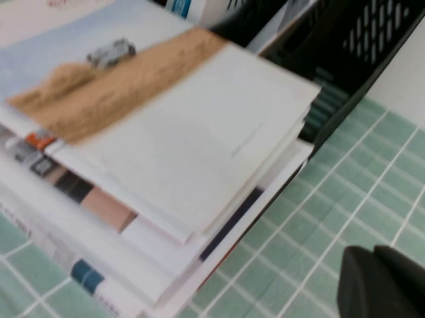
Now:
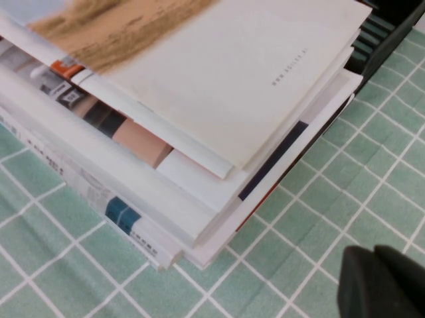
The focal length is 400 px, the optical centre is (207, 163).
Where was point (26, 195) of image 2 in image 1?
out of view
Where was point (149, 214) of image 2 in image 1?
[112, 276]
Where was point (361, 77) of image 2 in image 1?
[313, 145]
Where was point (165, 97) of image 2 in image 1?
[131, 166]
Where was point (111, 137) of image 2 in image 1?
[78, 204]
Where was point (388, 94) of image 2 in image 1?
[341, 156]
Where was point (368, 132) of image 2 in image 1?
[323, 191]
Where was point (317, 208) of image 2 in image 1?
[276, 264]
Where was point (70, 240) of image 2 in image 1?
[35, 297]
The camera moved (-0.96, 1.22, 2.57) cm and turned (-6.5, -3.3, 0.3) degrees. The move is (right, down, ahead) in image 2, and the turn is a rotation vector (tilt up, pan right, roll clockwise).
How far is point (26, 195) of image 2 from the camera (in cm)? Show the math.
Match in image 1: out of view, so can't triangulate
Estimated depth ≈ 31.3 cm
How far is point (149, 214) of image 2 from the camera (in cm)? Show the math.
Match in image 1: (112, 276)
Lens distortion: small
Without the rotation = (112, 276) rotated by (6.5, 3.3, -0.3) degrees = (139, 228)
Shift in y = 228 - 214 = 14 px
Pixels from centre = 228 - 163 = 65 px
Depth = (focal length * move down - pixels from centre * move ahead) / shift = (400 * 1.22 - 65 * 2.57) / 14 = (488 - 167.05) / 14 = 320.95 / 14 = 22.9 cm
